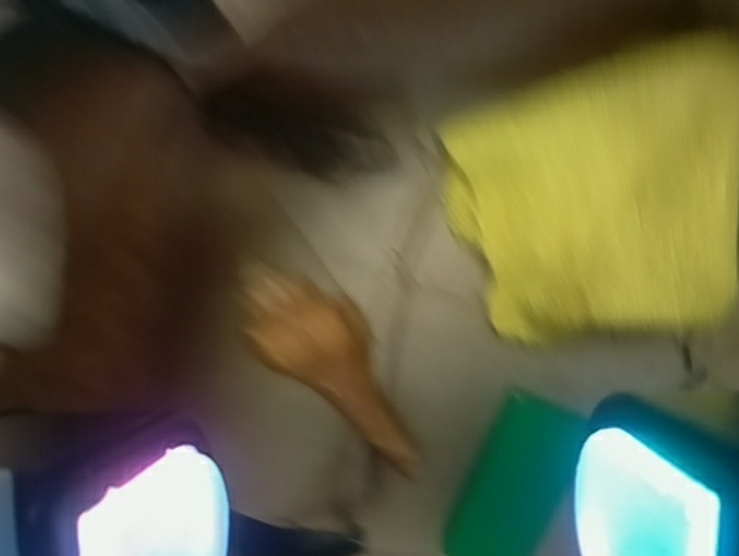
Question: Find a yellow cloth and give the pixel.
Answer: (618, 189)

Question: Point to the green block, then give the depth in mm.
Answer: (513, 484), 161 millimeters

Question: Under 100 millimeters from the camera, the spot at (251, 80)? Reply YES or NO.
Answer: NO

Question: Guess how far the spot at (139, 395) is from the lens.
Answer: 167 millimeters

